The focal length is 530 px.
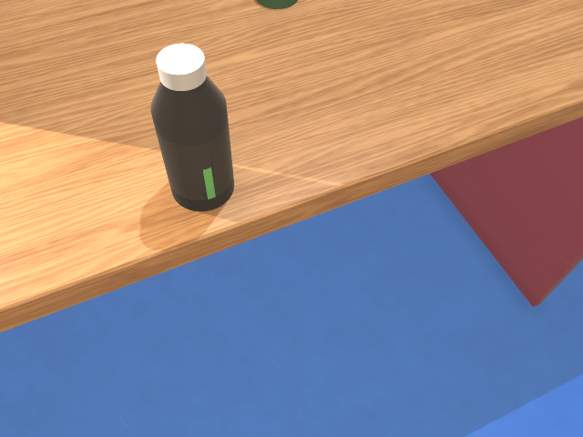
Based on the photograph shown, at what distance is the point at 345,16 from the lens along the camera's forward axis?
0.575 m

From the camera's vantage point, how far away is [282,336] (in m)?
1.090

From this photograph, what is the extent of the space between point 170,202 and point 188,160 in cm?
6.7

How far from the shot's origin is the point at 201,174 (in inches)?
15.28

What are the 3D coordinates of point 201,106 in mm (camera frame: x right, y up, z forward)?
(-58, 73, 347)

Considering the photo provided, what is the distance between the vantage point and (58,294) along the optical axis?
0.388 metres

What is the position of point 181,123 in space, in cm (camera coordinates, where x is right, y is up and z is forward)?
(-7.2, 6.2, 34.8)

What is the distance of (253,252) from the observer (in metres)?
1.201

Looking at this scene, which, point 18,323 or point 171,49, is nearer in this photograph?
point 171,49

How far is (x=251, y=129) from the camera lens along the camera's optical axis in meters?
0.478

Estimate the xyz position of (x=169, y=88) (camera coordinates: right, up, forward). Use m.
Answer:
(-0.077, 0.082, 0.336)

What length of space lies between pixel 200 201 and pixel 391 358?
76.7 centimetres

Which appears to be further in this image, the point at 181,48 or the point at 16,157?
the point at 16,157

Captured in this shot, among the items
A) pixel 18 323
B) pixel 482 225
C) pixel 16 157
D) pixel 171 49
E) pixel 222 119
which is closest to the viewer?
pixel 171 49

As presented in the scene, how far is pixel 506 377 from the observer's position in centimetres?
105.5

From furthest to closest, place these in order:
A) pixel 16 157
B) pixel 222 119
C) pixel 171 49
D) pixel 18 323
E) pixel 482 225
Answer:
1. pixel 482 225
2. pixel 16 157
3. pixel 18 323
4. pixel 222 119
5. pixel 171 49

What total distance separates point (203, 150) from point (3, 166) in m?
0.196

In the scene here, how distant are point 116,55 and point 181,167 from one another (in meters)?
0.216

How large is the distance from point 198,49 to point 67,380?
88.8 centimetres

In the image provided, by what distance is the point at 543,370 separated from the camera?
1.065 metres

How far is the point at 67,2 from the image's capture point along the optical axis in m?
0.576
